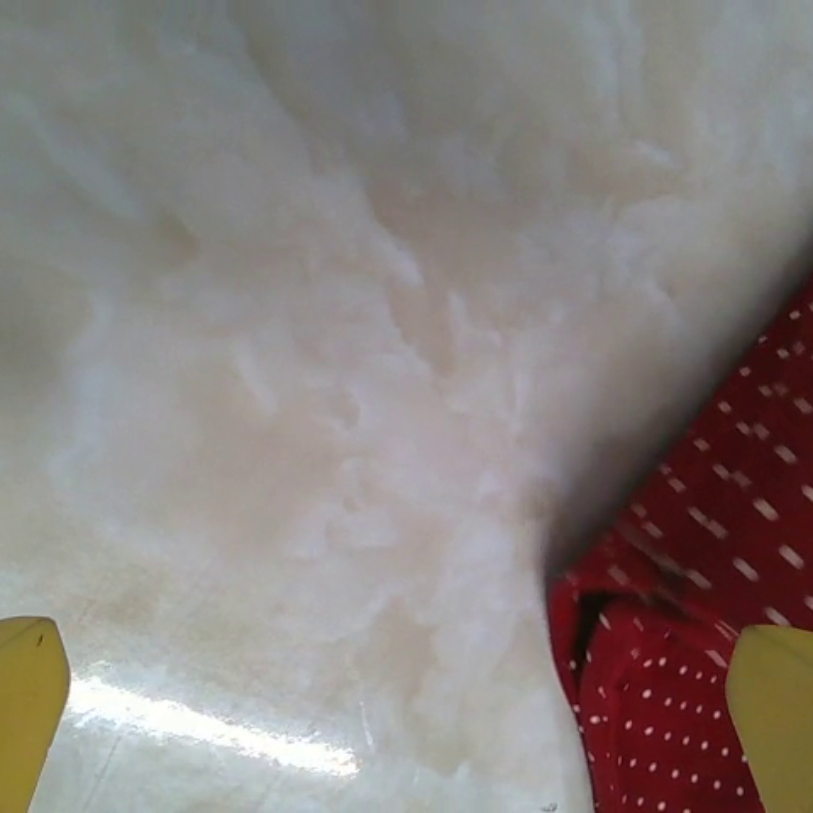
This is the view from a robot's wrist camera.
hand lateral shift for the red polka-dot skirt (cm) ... right 10.5
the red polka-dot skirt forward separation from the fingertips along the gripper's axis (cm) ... 7.7
